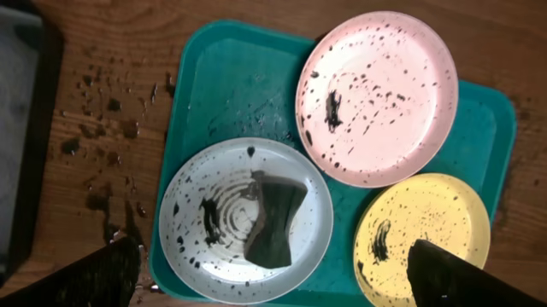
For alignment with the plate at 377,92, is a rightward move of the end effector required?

Yes

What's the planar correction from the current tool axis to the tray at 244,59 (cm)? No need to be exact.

Left by 3 cm / up by 3 cm

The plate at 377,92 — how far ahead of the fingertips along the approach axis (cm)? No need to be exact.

About 24 cm

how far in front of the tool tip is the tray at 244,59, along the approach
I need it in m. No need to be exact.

About 0.24 m

